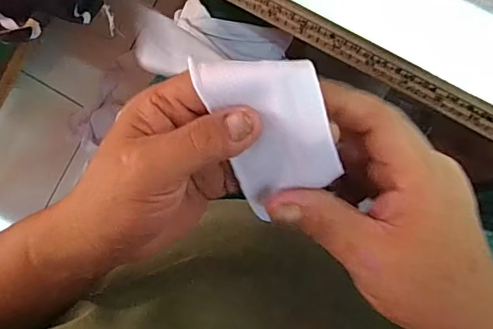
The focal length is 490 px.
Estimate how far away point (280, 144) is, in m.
0.238
